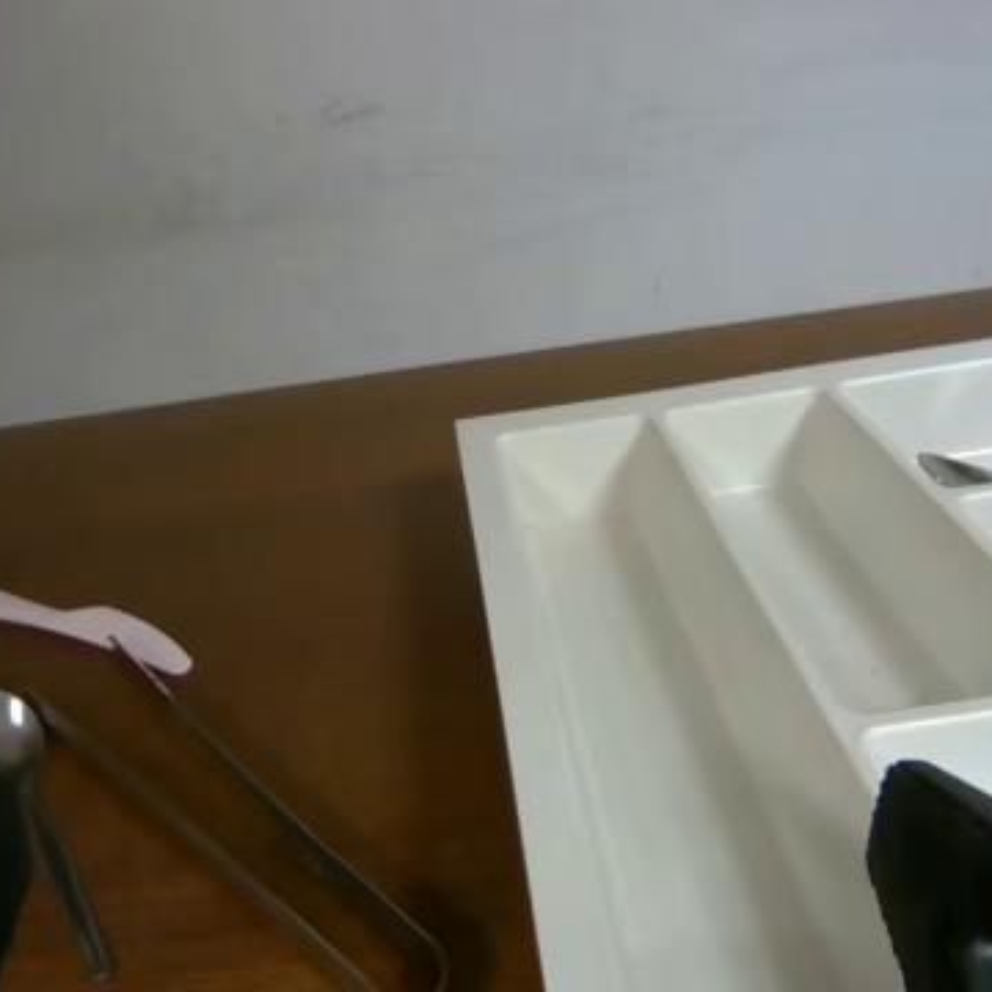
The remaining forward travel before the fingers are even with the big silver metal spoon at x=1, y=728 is 7.8 inches.
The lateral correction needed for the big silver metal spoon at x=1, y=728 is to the left.
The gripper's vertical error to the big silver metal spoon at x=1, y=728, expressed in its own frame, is 6.2 inches down.
